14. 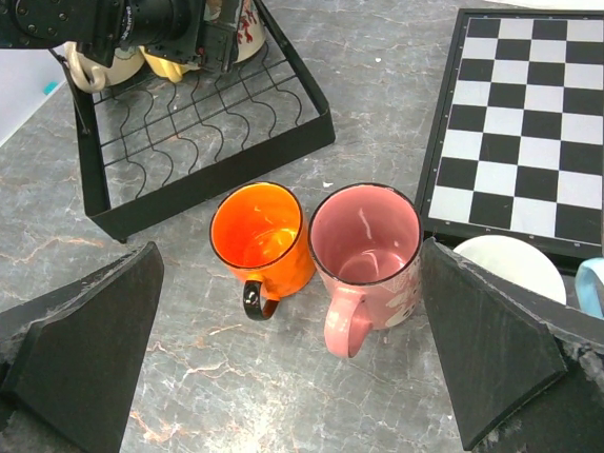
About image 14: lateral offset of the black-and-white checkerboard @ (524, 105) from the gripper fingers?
Right 24 cm.
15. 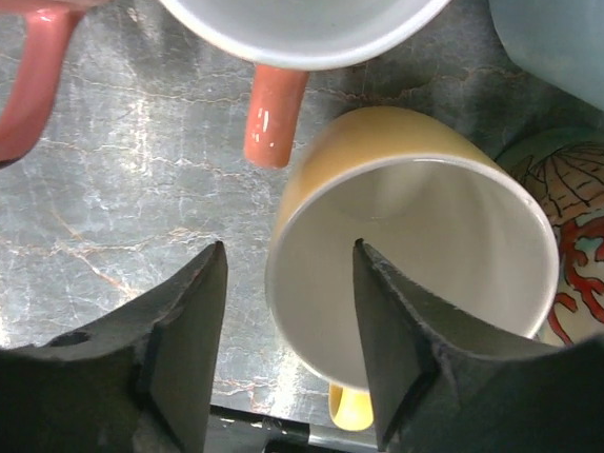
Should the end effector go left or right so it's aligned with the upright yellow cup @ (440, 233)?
Right.
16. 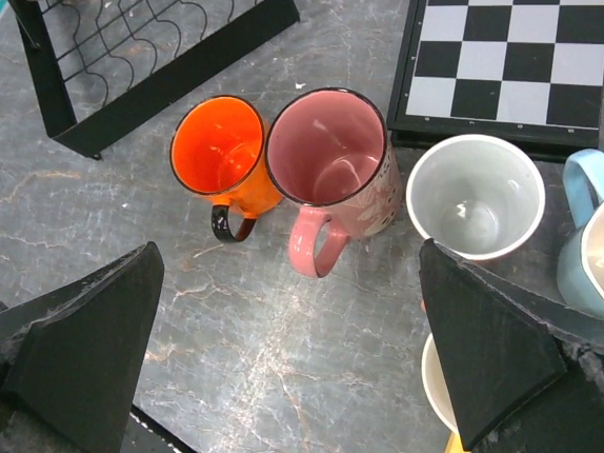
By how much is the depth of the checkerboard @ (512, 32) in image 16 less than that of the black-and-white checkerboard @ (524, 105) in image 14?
9 cm.
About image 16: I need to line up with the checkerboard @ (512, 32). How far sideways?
Right 18 cm.
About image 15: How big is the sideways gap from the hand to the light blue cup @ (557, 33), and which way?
Right 7 cm.
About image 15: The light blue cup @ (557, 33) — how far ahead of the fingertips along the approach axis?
Approx. 2 cm.
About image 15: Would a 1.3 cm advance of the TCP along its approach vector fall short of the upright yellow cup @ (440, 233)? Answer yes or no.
Yes.
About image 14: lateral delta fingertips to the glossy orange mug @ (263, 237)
Left 3 cm.
